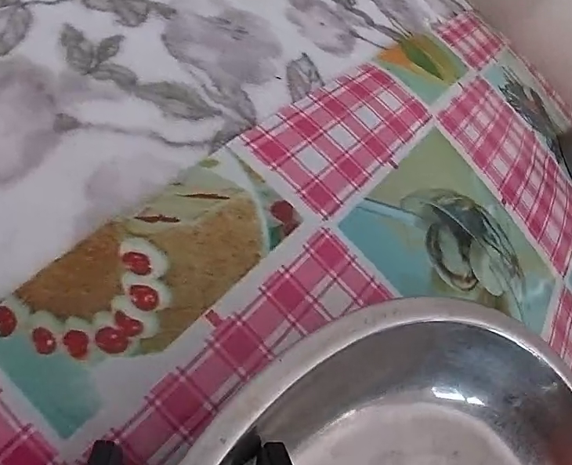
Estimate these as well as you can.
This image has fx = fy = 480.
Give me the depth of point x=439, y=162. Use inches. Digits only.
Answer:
9.7
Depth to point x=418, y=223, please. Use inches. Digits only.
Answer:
8.3
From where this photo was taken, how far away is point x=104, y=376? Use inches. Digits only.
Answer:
4.7
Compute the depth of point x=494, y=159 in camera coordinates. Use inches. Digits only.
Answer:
11.0
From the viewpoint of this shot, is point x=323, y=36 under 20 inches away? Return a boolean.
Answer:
True
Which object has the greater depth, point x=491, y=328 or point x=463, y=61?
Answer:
point x=463, y=61
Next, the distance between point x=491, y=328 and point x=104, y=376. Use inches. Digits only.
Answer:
4.8
